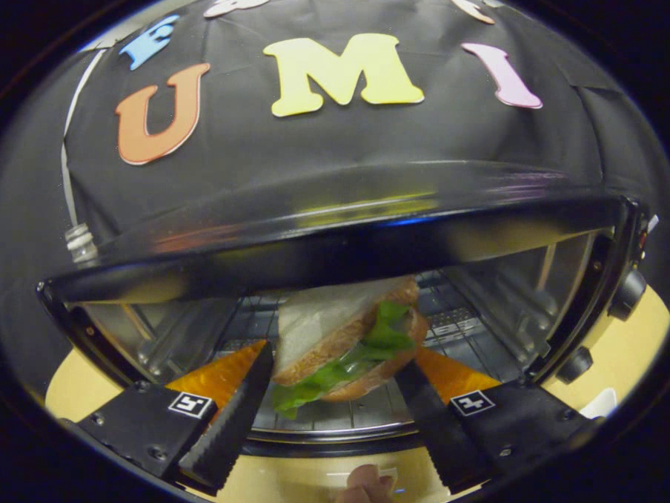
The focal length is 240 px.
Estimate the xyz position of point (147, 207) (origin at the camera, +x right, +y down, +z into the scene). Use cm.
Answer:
(-41.8, -11.4, 40.2)

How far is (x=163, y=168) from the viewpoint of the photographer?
0.390m

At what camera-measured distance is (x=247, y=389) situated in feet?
0.299

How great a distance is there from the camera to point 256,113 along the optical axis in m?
0.413

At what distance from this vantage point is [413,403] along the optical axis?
0.094 metres

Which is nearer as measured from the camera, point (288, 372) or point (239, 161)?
point (288, 372)

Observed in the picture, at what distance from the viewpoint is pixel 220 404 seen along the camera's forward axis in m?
0.072

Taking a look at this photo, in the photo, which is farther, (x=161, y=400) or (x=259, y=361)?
(x=259, y=361)

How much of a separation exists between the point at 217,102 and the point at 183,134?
0.112m

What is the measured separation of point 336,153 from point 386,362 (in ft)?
1.561

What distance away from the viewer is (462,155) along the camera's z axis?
0.468 meters

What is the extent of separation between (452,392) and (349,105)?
56.3cm

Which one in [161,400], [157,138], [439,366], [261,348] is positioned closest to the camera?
[161,400]

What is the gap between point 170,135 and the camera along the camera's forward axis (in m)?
0.373

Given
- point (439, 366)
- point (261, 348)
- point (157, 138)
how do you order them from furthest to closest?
point (157, 138) > point (261, 348) > point (439, 366)

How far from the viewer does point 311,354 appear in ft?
0.346

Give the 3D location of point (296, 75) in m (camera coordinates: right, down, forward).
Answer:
(-0.079, -0.453, 0.391)

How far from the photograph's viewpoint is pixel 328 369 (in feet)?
0.353

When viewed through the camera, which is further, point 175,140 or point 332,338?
point 175,140

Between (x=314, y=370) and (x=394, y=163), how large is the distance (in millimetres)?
501

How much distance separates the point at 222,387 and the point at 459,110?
2.210ft

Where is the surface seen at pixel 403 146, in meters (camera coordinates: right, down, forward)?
(0.156, -0.266, 0.472)

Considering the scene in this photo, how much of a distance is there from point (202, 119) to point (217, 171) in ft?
0.485
